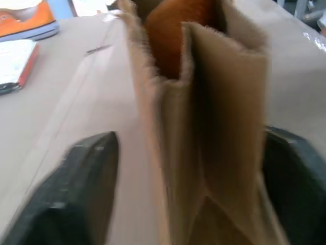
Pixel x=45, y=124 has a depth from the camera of 292 mm.
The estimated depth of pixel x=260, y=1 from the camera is 550 mm.
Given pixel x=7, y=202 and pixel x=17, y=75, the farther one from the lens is pixel x=17, y=75.
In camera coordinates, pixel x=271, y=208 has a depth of 74 mm.
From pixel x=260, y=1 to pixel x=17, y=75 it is 547 mm.
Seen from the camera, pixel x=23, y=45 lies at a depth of 447 mm.
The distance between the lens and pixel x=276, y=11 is 486 mm.
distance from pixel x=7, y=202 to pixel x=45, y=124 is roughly 108 mm
